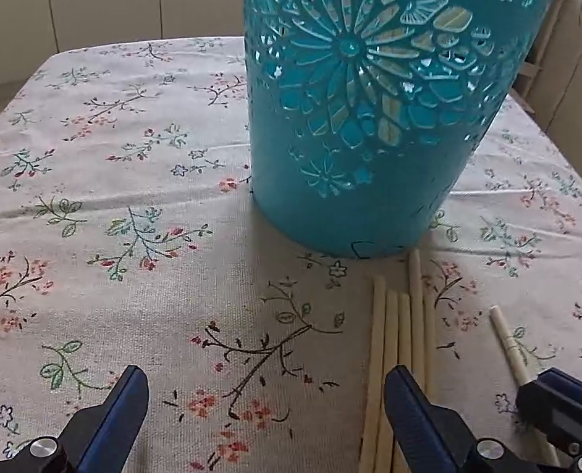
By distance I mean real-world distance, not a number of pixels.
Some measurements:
need distance the spot at pixel [421, 91] to the spot at pixel [162, 75]
=> ~0.249 metres
The spot at pixel [162, 75] or the spot at pixel [76, 289], farther from camera?
=> the spot at pixel [162, 75]
which is deeper the spot at pixel [421, 91] or the spot at pixel [279, 373]
=> the spot at pixel [279, 373]
Pick the nearer of the spot at pixel [249, 191] and the spot at pixel [459, 464].
=> the spot at pixel [459, 464]
Please determine how far apart the spot at pixel [496, 265] and the spot at pixel [76, 289] are.
=> ~0.212 metres
Quick one: depth of the spot at pixel [496, 265]?
=> ~0.189 metres
I need the actual distance from the spot at pixel [459, 464] to the spot at pixel [249, 191], not the on-screen one.
=> ~0.165 metres
